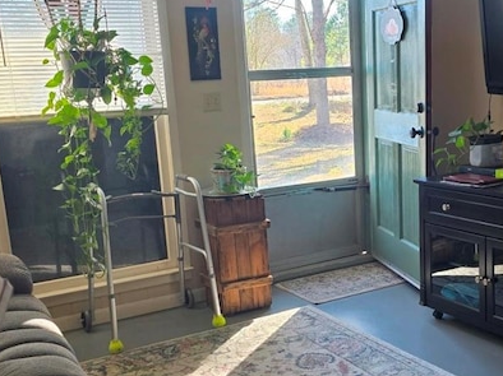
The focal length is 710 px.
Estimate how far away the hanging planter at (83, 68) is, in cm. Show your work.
Opposite edges: (62, 71), (107, 71)
Actual size ≈ 21.7 cm
Size in the image = 107 - 62 = 45 px
Distance = focal length * actual size / size in the image = 710 * 21.7 / 45 = 342.4 cm
